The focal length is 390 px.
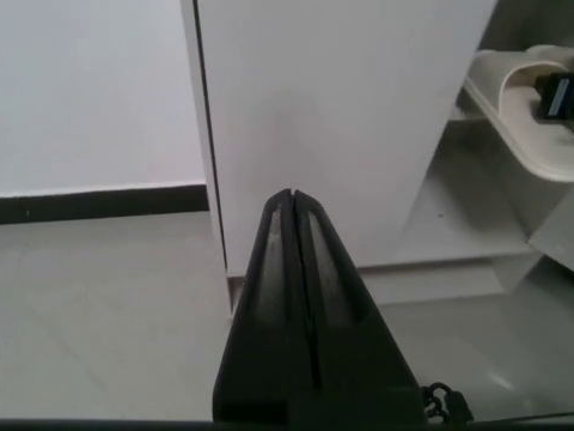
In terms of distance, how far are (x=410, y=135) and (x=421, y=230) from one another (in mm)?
272

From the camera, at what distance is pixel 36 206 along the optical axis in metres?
0.783

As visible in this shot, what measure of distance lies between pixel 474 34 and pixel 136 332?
66.8 cm

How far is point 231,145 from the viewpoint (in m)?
0.422

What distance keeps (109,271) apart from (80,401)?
247 millimetres

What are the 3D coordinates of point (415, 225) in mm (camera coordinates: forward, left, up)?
(690, -221, -18)

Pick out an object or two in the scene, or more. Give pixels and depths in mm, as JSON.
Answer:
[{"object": "floor", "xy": [59, 311], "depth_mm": 696}]

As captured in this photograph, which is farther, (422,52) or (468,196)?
(468,196)

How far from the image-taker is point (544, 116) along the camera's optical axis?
448 millimetres

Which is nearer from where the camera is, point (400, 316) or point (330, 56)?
point (330, 56)

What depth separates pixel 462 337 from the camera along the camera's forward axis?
0.733 metres

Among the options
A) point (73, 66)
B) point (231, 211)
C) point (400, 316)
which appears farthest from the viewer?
point (400, 316)

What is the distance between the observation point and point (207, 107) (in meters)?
0.387

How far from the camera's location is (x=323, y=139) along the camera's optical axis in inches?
17.25

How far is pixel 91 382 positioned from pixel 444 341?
626mm

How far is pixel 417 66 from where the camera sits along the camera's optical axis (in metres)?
0.394

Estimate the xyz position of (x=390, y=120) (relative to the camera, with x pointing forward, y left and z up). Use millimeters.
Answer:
(435, -112, 104)

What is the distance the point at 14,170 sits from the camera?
73.1cm
